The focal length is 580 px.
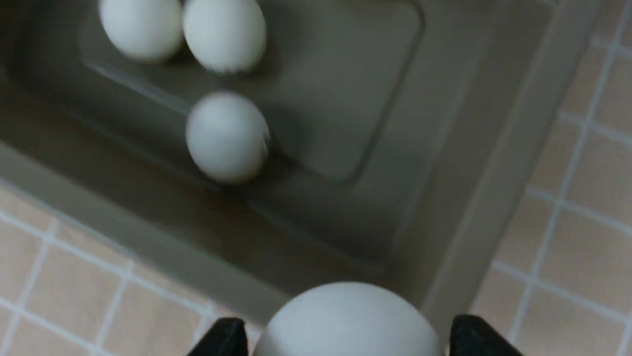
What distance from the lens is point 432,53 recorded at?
11.88 inches

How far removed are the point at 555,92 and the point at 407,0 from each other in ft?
0.418

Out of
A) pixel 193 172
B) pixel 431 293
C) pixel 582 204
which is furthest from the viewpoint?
pixel 193 172

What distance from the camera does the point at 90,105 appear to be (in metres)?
0.318

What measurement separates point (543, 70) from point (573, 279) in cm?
12.1

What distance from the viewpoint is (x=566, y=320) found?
0.274 meters

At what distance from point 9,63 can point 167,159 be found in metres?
0.104

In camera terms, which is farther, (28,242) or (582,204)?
(28,242)

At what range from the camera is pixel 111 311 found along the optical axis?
11.99 inches

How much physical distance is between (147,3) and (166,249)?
0.132 metres

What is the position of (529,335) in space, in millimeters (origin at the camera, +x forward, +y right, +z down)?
(275, 103, 76)

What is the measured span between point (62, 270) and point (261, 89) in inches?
5.62

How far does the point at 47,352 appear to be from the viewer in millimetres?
306

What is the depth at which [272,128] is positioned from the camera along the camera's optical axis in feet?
1.002

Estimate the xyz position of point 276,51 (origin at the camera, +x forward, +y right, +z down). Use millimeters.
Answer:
(312, -21, -66)

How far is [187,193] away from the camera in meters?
0.290

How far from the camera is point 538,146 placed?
20.1cm

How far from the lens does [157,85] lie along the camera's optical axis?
1.037 feet

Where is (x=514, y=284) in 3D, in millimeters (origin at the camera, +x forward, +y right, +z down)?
(280, 97, 52)

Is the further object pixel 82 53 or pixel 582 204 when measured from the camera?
pixel 82 53

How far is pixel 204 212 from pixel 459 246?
0.126 metres

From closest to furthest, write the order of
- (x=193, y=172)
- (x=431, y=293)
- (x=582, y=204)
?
(x=431, y=293), (x=582, y=204), (x=193, y=172)

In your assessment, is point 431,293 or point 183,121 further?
point 183,121
